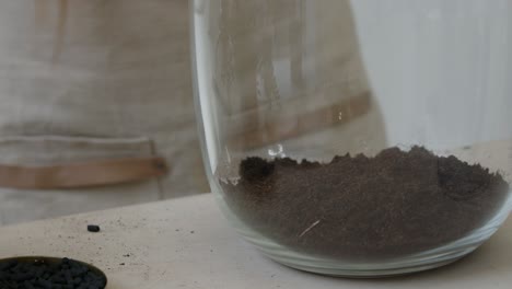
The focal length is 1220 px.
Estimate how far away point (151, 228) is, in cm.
103.8
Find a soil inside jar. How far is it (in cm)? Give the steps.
Location: (364, 201)
Edges: (227, 201), (507, 195)
Size in pixels = sqrt((507 - 227)**2 + (201 - 195)**2) = 280 px
True size ~ 19.5 cm
Depth = focal length * true size / size in pixels = 1220 * 19.5 / 280 = 85.0 cm
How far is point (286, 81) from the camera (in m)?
0.867
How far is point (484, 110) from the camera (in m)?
0.864
